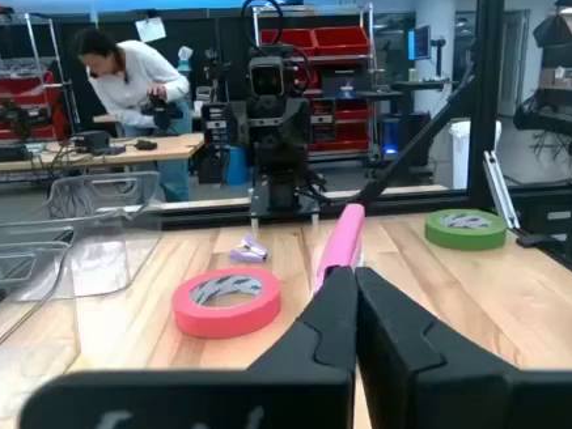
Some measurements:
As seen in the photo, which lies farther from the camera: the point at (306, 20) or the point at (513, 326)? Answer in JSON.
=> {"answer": "point at (306, 20)"}
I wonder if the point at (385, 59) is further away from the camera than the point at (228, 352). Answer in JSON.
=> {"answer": true}
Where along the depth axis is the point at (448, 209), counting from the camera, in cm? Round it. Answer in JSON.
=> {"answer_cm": 78}
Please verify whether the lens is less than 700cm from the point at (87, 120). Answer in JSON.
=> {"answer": true}
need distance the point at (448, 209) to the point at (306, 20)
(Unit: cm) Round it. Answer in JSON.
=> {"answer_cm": 452}
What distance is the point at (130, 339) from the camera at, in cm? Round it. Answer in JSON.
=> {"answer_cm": 45}
